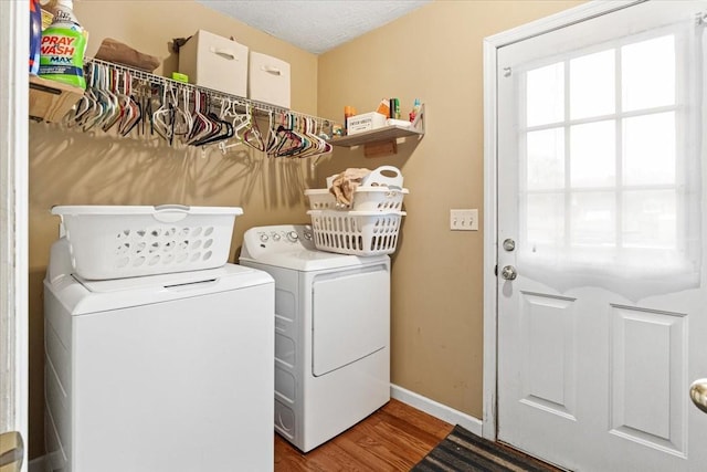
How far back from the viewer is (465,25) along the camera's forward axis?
1955 millimetres

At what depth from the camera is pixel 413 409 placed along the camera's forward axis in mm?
2209

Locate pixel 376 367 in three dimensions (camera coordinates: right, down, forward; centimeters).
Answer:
(14, 79, 215)

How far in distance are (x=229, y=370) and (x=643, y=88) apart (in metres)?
1.99

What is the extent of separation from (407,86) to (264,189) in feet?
3.71

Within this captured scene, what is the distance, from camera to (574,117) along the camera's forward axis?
162 cm

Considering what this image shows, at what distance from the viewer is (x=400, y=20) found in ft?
7.40

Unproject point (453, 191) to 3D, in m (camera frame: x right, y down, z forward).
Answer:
(0.57, -0.25, 2.04)

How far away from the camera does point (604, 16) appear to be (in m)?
1.54

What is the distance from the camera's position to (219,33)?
2.20 metres

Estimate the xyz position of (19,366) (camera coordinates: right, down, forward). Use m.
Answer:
(-0.37, 0.14, 0.39)

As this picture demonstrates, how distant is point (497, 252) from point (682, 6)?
120 cm

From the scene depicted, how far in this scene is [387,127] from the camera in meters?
2.04

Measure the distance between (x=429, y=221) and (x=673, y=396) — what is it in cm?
131

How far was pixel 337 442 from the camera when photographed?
190 centimetres

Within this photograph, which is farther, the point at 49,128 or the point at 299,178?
the point at 299,178

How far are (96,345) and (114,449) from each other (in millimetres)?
339

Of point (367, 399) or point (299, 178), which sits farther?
point (299, 178)

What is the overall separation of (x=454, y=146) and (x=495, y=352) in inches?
44.7

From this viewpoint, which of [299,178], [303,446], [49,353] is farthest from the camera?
[299,178]

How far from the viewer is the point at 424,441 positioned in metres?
1.90

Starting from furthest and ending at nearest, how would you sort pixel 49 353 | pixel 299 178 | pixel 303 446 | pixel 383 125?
pixel 299 178
pixel 383 125
pixel 303 446
pixel 49 353

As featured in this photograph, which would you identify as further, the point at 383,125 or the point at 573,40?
the point at 383,125
